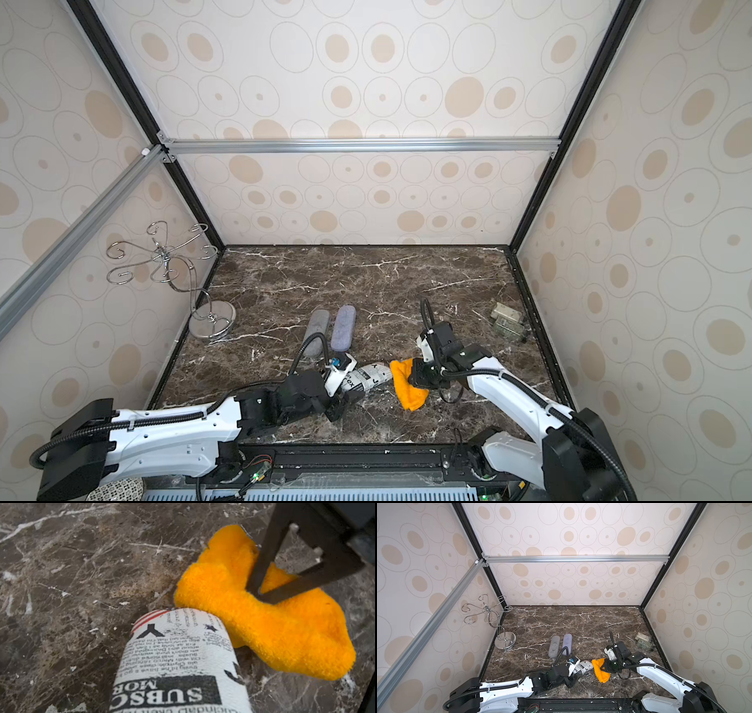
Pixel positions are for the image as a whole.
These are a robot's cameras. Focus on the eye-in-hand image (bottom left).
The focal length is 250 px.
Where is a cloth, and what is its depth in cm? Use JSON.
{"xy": [280, 624], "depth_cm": 18.2}
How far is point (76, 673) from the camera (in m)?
0.219
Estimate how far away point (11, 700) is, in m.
0.200
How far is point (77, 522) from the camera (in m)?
0.302
